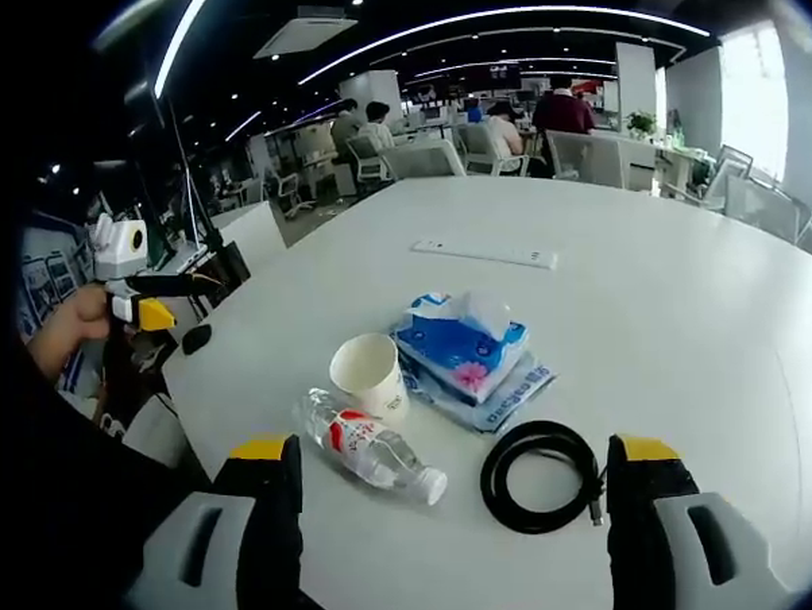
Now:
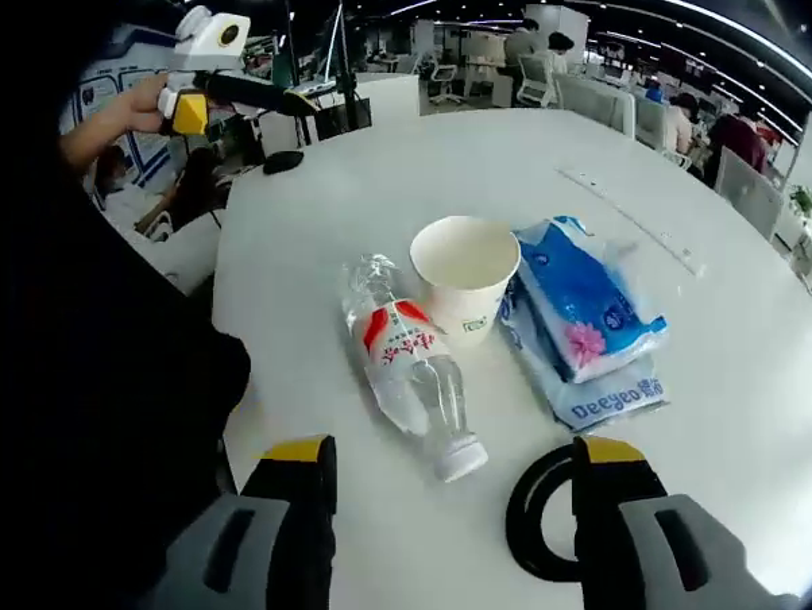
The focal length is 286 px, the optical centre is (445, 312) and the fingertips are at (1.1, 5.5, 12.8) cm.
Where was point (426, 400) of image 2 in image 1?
[389, 462]
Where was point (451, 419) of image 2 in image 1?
[410, 465]
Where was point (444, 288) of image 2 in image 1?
[362, 391]
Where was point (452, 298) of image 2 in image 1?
[371, 395]
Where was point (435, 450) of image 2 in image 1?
[410, 488]
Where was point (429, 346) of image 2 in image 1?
[373, 429]
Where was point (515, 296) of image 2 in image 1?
[415, 369]
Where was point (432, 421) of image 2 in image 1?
[398, 472]
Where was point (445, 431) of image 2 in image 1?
[411, 474]
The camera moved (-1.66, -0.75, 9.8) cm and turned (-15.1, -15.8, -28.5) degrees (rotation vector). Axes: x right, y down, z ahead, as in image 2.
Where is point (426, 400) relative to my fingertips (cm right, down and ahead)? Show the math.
In image 1: (389, 462)
Lens distortion: too large to triangulate
Depth by eye ≈ 18.8 cm
Right of the camera ≈ -1.3 cm
Down from the camera ≈ 6.0 cm
From the fingertips = (right, down, depth) − fingertips = (-1.3, 6.0, 18.8) − (1.1, 5.5, 12.8) = (-2.4, 0.5, 6.0) cm
Between the fingers? no
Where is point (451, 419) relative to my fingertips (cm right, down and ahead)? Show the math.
In image 1: (410, 465)
Lens distortion: too large to triangulate
Depth by eye ≈ 18.7 cm
Right of the camera ≈ 0.4 cm
Down from the camera ≈ 7.3 cm
From the fingertips = (right, down, depth) − fingertips = (0.4, 7.3, 18.7) − (1.1, 5.5, 12.8) = (-0.7, 1.8, 5.9) cm
Between the fingers? no
